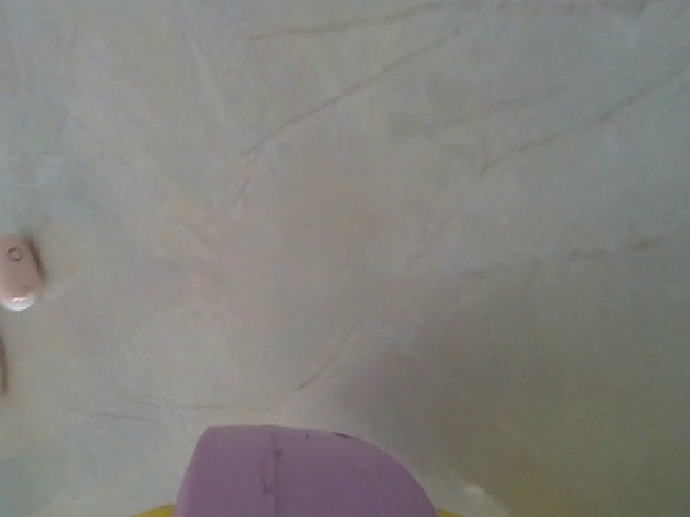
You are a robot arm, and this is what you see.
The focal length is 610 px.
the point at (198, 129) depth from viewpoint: 112 millimetres.
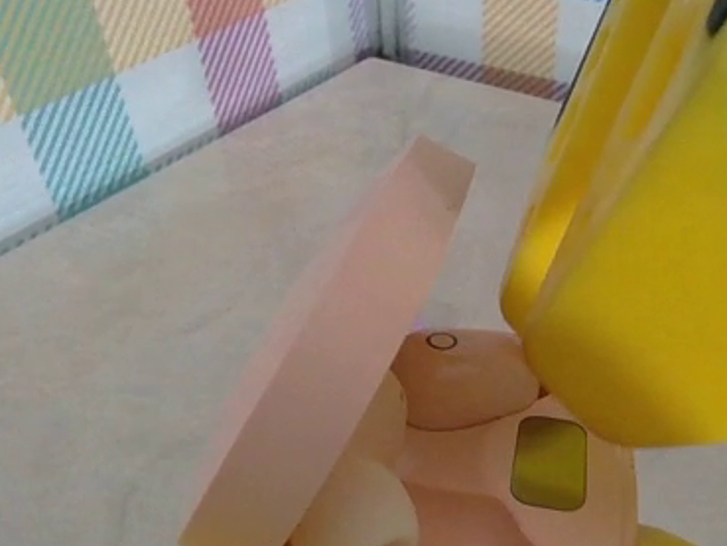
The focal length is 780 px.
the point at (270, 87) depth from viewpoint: 794 millimetres.
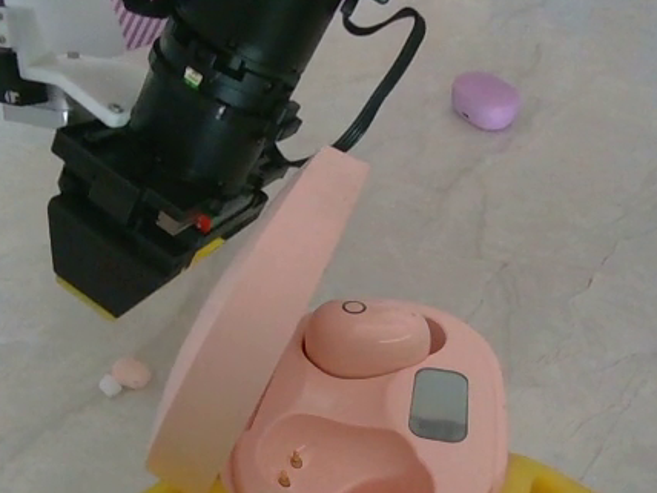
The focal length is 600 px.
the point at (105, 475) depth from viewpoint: 305 millimetres.
